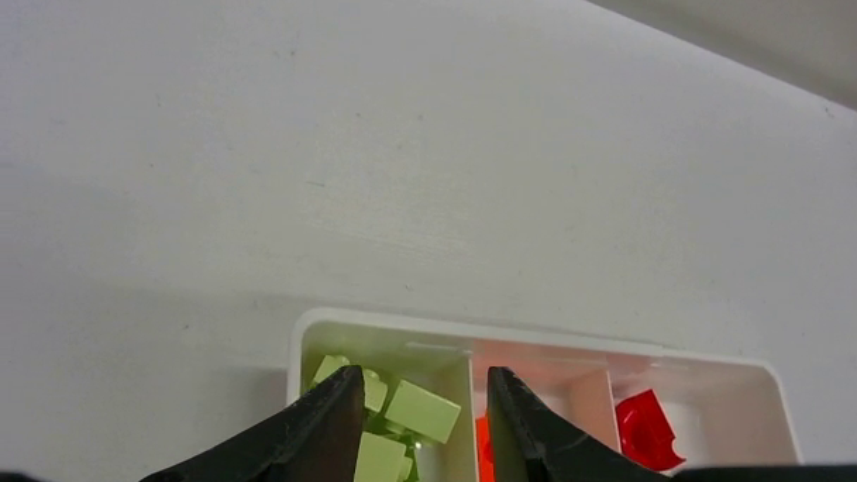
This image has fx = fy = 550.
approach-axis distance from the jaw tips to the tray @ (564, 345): 0.083 metres
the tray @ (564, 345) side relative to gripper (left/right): right
